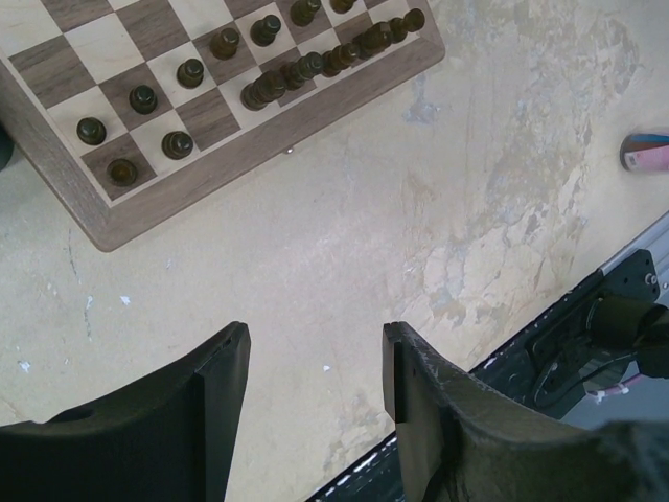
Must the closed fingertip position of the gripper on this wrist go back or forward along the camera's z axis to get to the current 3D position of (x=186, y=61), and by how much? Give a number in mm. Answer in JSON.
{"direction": "forward", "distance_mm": 113}

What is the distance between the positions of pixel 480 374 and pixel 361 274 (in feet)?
0.569

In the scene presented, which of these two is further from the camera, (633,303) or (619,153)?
(619,153)

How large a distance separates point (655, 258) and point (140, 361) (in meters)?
0.567

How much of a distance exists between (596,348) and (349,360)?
0.938ft

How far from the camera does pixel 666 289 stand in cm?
53.9

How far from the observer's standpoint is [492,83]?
402 millimetres

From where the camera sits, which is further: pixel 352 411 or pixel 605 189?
pixel 605 189

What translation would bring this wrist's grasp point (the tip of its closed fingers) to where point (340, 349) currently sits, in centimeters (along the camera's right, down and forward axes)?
(0.9, 5.7, 23.1)

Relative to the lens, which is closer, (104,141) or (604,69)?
(104,141)

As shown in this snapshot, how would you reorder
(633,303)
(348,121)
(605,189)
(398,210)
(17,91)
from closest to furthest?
(17,91) → (348,121) → (398,210) → (633,303) → (605,189)

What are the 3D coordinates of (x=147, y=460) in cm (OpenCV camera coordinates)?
(-2.8, 3.2, 6.8)

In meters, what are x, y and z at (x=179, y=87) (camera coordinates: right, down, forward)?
(-0.095, -0.100, 0.278)

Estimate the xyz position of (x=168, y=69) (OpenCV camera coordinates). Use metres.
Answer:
(-0.100, -0.110, 0.275)

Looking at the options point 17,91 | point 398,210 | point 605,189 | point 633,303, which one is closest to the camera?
point 17,91

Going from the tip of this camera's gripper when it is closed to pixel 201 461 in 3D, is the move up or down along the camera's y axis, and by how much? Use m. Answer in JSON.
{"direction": "down", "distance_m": 0.018}

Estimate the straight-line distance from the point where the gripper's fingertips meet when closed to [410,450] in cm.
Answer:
5.2

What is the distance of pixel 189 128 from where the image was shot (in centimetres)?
28.5

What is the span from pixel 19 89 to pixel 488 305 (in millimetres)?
402

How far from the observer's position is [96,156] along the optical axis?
267 millimetres

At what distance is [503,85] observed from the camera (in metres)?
0.407

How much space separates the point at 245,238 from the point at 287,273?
4.3cm

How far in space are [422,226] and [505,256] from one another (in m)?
0.104

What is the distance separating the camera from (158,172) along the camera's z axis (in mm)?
281

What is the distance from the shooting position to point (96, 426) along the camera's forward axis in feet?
0.208

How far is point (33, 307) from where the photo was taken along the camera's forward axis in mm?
287

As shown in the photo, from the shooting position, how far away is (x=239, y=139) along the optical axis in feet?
0.977
